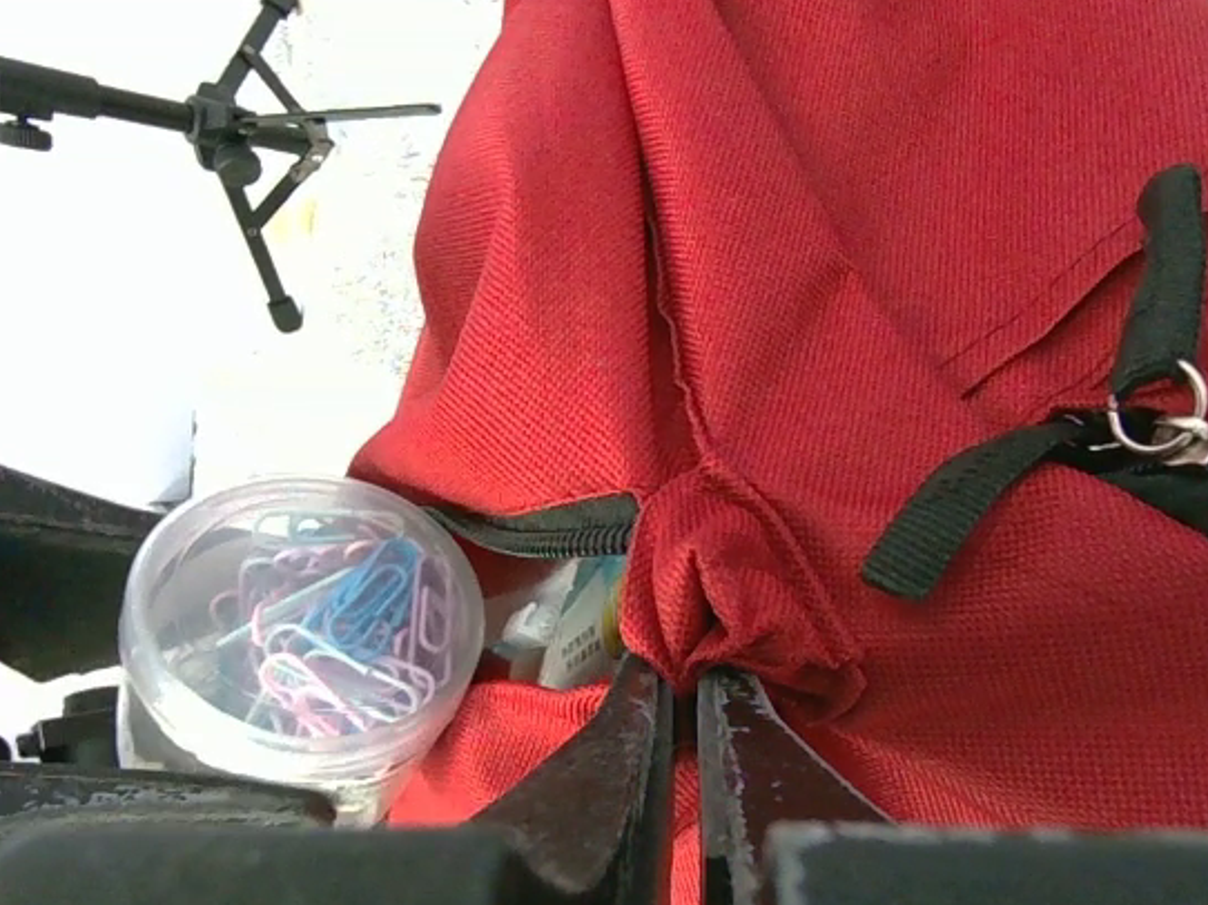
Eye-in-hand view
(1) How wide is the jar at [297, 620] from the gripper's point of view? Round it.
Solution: 6 cm.
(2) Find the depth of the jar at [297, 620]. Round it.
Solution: 16 cm.
